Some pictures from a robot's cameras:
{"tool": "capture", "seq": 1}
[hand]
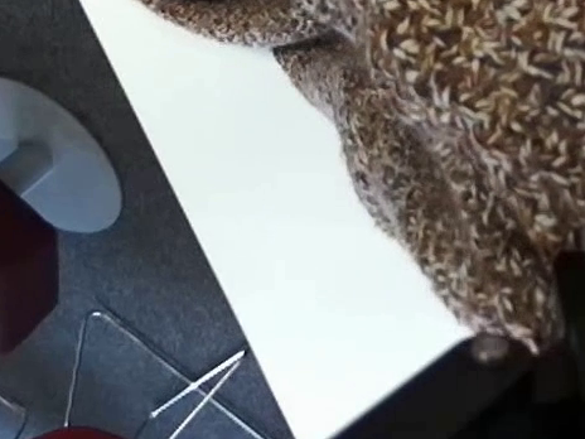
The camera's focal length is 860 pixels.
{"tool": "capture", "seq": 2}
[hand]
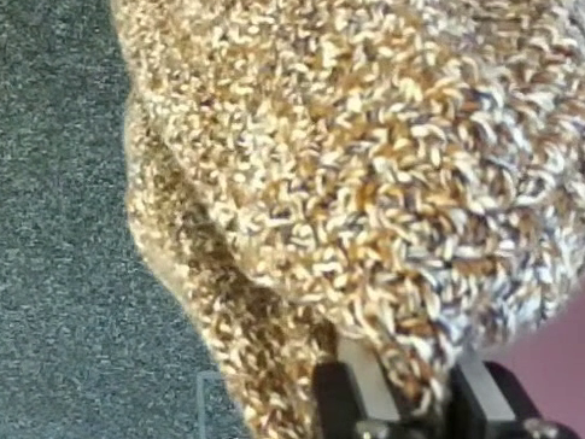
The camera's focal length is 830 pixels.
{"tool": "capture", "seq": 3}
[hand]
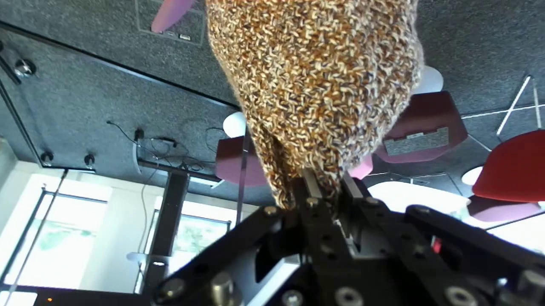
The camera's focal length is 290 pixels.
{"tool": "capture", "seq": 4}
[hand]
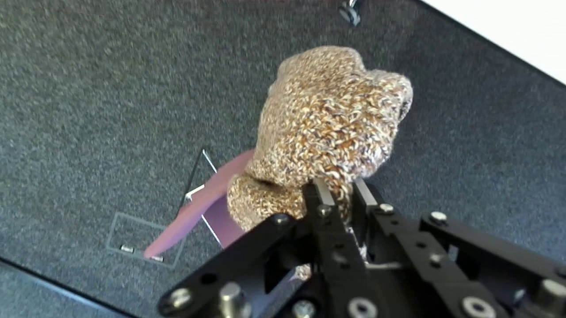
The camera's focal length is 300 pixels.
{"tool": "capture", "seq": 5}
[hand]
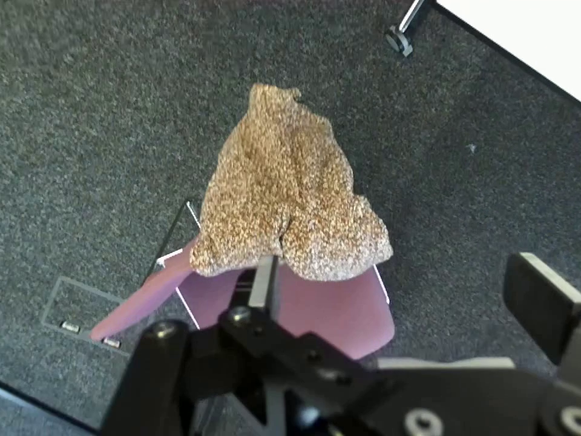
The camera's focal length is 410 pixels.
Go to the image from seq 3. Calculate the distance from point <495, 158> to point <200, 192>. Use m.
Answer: Roughly 2.75m in a straight line.
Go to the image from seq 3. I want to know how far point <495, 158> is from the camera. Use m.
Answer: 1.77m from the camera.
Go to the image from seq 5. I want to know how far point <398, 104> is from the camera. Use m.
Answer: It's roughly 1.25m from the lens.
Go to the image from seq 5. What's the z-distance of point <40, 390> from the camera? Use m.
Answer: Roughly 1.57m from the viewpoint.
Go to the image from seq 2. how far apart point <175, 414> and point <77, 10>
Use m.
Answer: 0.82m or so.
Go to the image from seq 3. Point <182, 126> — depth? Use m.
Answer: Around 2.29m.
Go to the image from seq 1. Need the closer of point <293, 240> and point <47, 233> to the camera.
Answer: point <293, 240>
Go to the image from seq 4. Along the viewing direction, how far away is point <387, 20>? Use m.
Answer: I'd say 1.19m.
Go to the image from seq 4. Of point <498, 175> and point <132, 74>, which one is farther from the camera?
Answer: The farther one is point <498, 175>.
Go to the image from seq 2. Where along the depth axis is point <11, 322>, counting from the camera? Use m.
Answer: Close to 1.62m.
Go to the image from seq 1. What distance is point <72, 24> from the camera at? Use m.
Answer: 1.82m or so.
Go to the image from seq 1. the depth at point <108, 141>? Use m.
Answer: About 2.02m from the camera.
